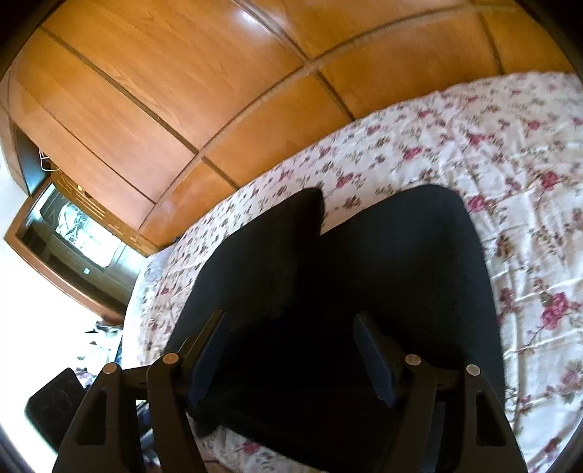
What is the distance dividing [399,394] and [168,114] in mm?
693

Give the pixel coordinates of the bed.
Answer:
[511, 174]

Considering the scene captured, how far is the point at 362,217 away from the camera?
167mm

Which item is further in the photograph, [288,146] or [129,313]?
[129,313]

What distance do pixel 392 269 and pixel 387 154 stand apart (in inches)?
8.32

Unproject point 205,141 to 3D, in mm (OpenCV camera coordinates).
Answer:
(-230, -310, 533)

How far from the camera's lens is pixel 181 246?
2.301 ft

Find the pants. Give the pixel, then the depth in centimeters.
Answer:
(383, 276), 13.6 centimeters

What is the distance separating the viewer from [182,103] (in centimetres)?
42.9

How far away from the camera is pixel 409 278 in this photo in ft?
0.406

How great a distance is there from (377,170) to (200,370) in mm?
291

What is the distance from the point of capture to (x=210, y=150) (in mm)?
558

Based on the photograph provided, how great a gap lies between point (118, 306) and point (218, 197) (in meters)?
3.244

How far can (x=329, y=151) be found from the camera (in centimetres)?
37.9

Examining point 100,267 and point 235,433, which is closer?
point 235,433

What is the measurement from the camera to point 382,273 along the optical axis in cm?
13.8

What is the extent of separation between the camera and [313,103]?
0.407 m

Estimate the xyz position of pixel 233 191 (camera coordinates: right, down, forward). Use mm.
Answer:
(-174, -198, 678)
